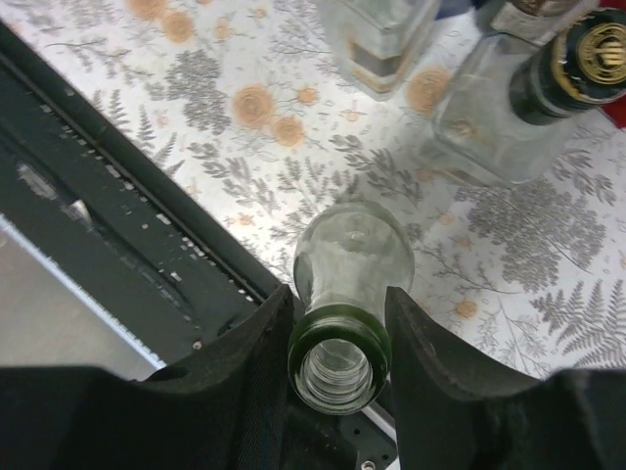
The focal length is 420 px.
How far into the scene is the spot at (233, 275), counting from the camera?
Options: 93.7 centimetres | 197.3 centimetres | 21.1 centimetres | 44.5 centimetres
44.5 centimetres
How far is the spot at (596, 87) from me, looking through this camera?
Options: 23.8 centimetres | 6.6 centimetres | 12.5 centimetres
12.5 centimetres
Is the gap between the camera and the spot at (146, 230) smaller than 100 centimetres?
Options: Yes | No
Yes
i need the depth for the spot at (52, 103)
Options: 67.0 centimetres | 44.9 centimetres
44.9 centimetres
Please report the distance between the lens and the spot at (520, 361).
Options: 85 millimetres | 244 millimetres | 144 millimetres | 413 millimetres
413 millimetres
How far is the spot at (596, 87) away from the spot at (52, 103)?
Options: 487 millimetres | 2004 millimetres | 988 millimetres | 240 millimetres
487 millimetres
